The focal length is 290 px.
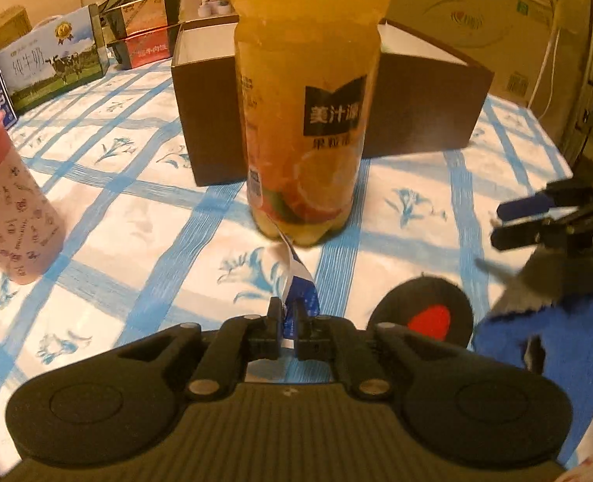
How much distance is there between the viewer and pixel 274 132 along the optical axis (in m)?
0.152

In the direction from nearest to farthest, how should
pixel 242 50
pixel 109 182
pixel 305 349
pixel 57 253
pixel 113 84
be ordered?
1. pixel 305 349
2. pixel 242 50
3. pixel 57 253
4. pixel 109 182
5. pixel 113 84

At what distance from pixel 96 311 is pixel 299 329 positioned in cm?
16.6

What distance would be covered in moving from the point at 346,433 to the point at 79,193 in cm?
33.2

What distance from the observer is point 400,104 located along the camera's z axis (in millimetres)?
245

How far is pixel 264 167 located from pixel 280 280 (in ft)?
0.261

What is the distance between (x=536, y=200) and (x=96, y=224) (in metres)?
0.411

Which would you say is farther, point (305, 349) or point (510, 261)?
point (510, 261)

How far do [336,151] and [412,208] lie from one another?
12.5 cm

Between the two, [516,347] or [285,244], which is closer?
[516,347]

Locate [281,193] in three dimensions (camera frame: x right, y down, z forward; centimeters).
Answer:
(-0.9, -3.1, 18.7)

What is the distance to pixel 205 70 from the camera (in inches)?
6.72

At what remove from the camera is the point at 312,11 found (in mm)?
100

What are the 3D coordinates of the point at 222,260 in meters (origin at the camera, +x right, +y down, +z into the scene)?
(-0.055, 0.014, 0.211)

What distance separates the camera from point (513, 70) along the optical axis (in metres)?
0.420

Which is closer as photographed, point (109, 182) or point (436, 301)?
point (436, 301)

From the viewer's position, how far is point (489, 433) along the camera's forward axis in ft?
0.123

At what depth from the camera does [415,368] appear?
64mm

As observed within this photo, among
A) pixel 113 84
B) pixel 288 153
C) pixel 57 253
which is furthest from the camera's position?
pixel 113 84

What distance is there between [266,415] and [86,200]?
11.70 inches

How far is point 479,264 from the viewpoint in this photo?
21.5cm

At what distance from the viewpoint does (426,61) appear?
0.690 ft

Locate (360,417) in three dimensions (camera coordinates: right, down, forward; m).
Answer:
(0.013, 0.036, 0.050)
